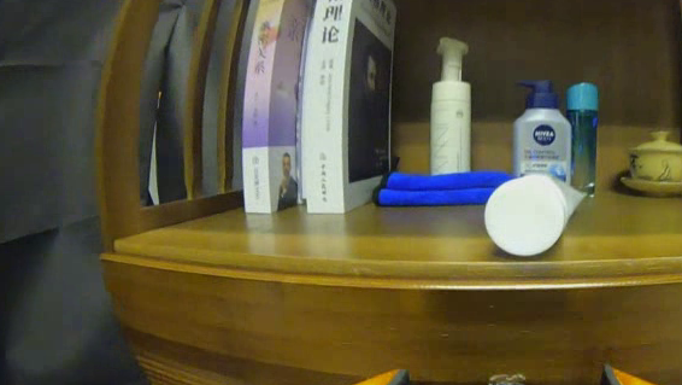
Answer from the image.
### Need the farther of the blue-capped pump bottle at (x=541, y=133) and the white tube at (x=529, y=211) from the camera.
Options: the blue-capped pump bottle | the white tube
the blue-capped pump bottle

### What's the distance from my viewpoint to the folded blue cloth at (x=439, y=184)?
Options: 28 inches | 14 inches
14 inches

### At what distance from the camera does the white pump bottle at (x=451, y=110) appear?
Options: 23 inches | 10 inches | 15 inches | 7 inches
15 inches

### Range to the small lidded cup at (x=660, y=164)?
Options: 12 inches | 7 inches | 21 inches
12 inches

